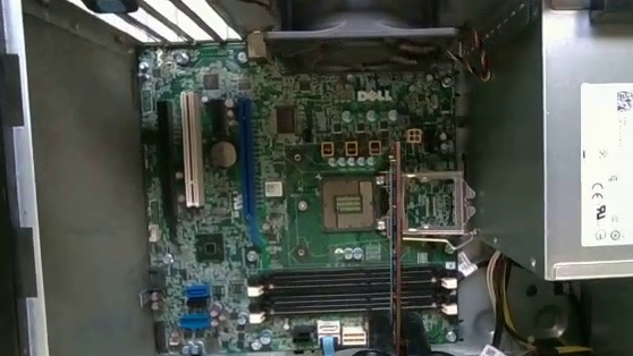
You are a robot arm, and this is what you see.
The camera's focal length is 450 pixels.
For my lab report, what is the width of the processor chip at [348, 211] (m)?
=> about 0.039 m
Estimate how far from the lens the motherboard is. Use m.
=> about 0.352 m
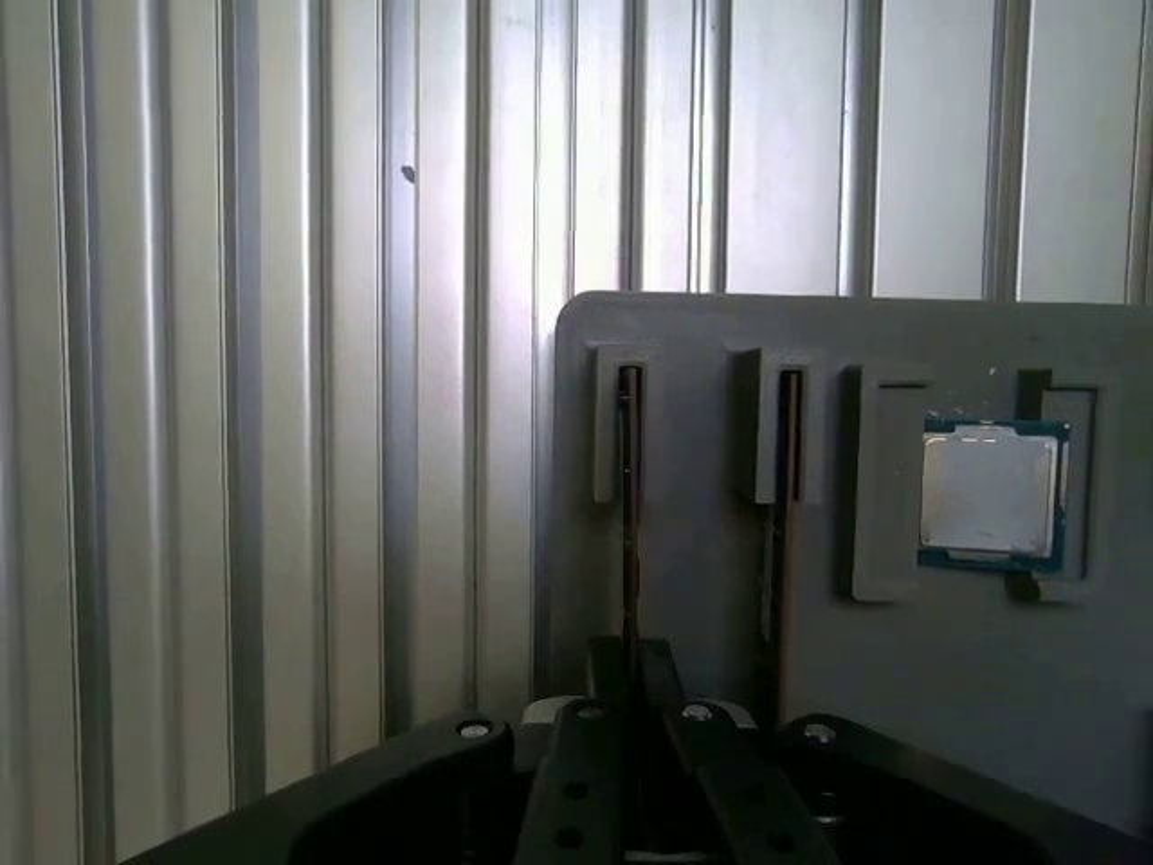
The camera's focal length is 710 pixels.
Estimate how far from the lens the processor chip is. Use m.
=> about 0.172 m
